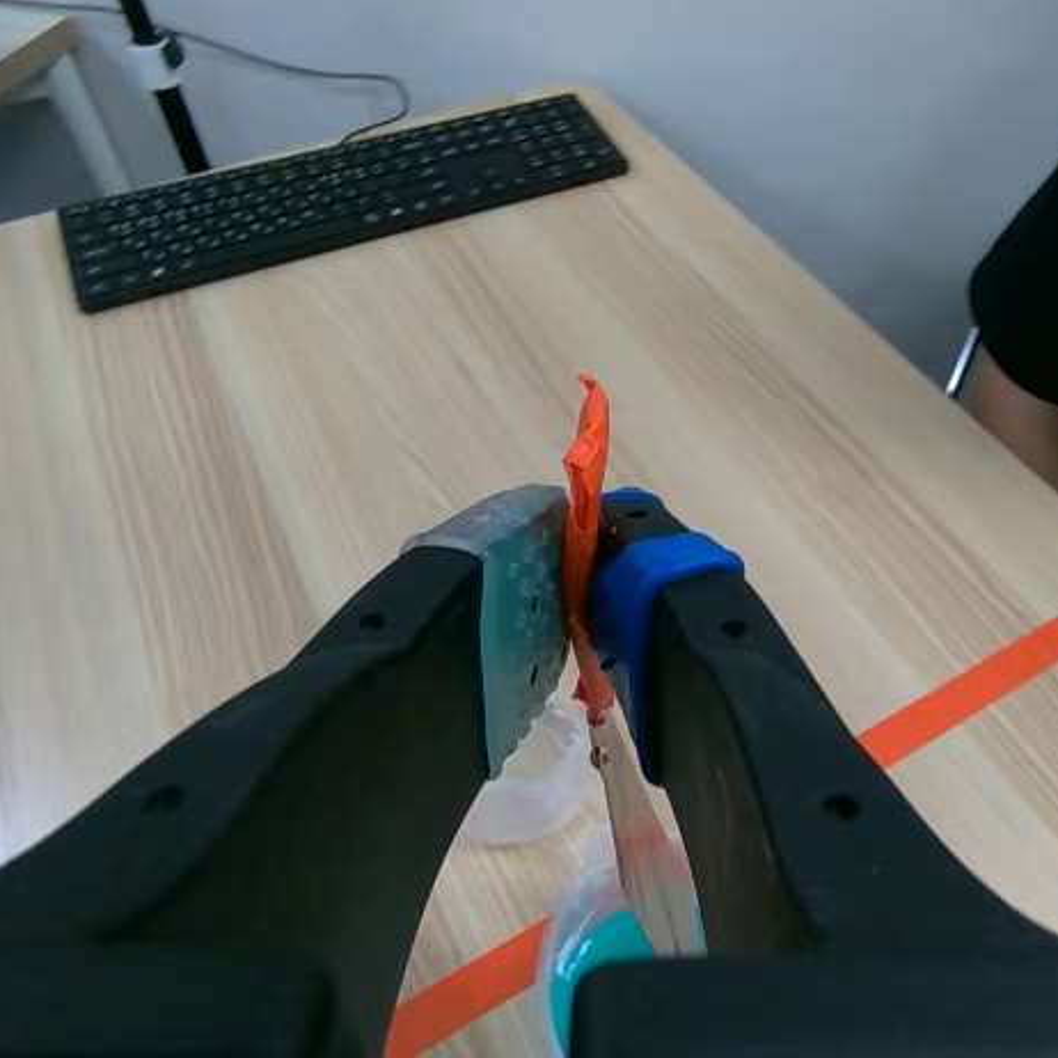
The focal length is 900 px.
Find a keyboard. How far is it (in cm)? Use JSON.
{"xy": [330, 186], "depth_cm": 69.5}
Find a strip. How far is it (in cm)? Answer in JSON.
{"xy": [972, 690], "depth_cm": 45.0}
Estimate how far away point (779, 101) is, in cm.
82.1
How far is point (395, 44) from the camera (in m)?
0.846
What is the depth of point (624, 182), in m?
0.740
